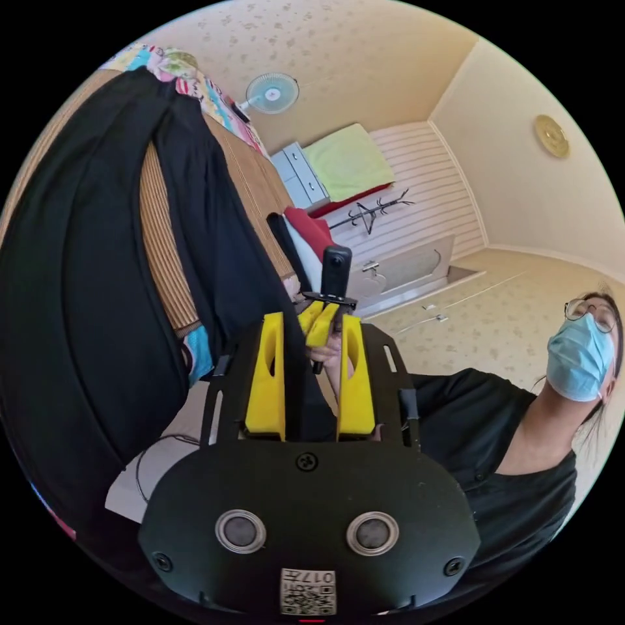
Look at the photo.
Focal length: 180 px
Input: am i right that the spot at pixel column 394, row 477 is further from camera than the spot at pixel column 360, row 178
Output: no
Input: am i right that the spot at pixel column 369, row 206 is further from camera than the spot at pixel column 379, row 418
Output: yes
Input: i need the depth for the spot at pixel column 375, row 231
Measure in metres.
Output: Around 2.15m.
